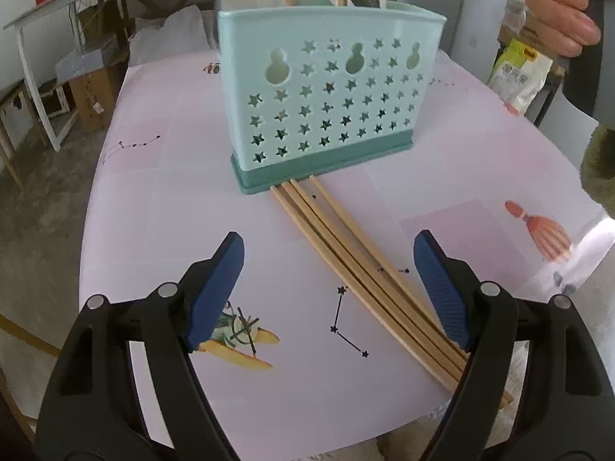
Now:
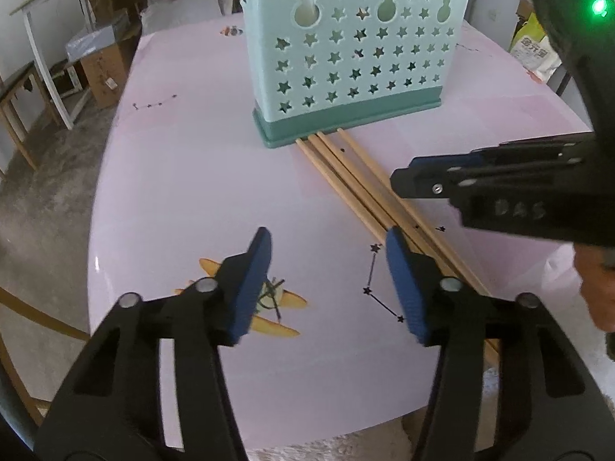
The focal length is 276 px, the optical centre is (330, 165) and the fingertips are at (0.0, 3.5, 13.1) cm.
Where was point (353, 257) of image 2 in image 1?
[321, 299]
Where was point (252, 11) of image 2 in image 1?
[226, 70]
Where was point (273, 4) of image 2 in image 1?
[245, 64]
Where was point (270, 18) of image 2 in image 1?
[243, 77]
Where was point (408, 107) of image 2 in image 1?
[379, 151]
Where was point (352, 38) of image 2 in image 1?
[321, 91]
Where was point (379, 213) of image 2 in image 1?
[346, 257]
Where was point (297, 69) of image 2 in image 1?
[270, 123]
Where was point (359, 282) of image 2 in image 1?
[326, 321]
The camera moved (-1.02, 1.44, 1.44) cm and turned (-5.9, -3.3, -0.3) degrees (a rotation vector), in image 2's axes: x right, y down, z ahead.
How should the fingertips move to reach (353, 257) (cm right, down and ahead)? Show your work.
Same point in image 1: (321, 299)
Lens distortion: too large to triangulate
Depth: about 15.6 cm
Right of the camera: about 1.4 cm
Down from the camera: about 5.4 cm
From the fingertips = (right, down, depth) - fingertips = (1.4, 5.4, 15.6) - (0.0, 3.5, 13.1) = (1.4, 1.9, 2.5) cm
Would closing now pinch that exact spot? no
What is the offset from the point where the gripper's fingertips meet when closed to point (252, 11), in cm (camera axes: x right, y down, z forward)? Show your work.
Same point in image 1: (226, 70)
Lens distortion: too large to triangulate
Depth: about 14.0 cm
Right of the camera: about -4.6 cm
Down from the camera: about -9.1 cm
From the fingertips = (right, down, depth) - fingertips = (-4.6, -9.1, 14.0) - (0.0, 3.5, 13.1) = (-4.6, -12.6, 0.9) cm
Would closing now pinch that exact spot? no
